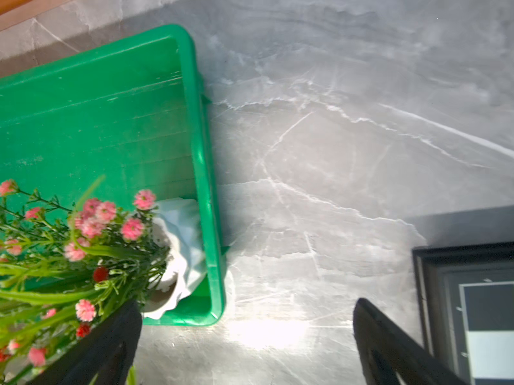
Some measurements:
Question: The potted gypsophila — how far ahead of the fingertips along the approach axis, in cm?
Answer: Still 2.8 cm.

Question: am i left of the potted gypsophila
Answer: Nope

